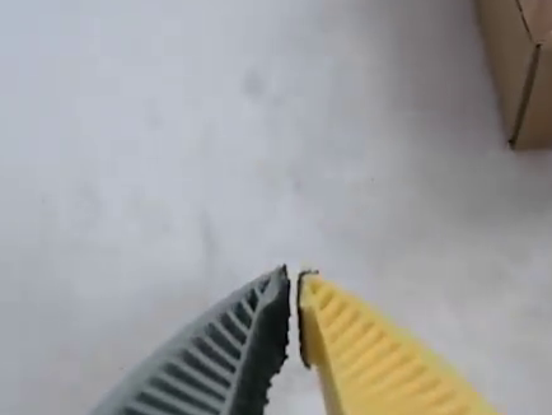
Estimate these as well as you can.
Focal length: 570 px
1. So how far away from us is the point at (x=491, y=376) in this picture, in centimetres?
The depth is 16.2 centimetres.
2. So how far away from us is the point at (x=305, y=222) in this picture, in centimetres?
The depth is 19.5 centimetres.
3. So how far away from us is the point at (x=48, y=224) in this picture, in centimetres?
The depth is 21.6 centimetres.
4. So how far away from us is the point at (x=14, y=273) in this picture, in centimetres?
The depth is 21.0 centimetres.
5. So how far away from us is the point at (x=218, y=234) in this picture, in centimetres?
The depth is 20.0 centimetres.
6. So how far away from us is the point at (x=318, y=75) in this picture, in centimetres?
The depth is 22.0 centimetres.
